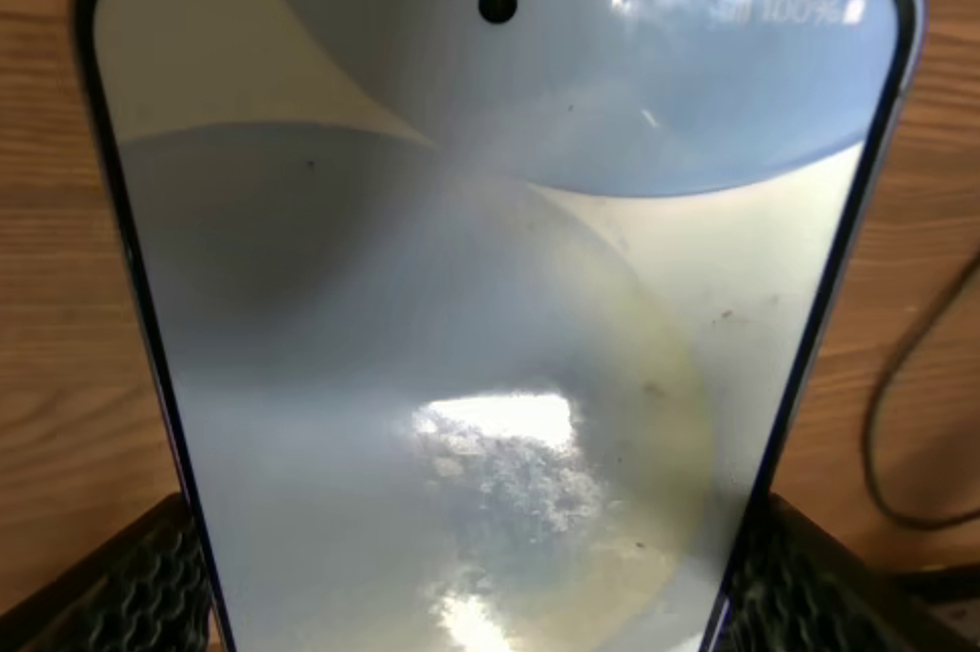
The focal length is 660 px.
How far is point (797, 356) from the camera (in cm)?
7.6
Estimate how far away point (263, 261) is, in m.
0.07
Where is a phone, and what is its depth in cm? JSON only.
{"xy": [492, 160], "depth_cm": 6.5}
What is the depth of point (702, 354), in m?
0.07
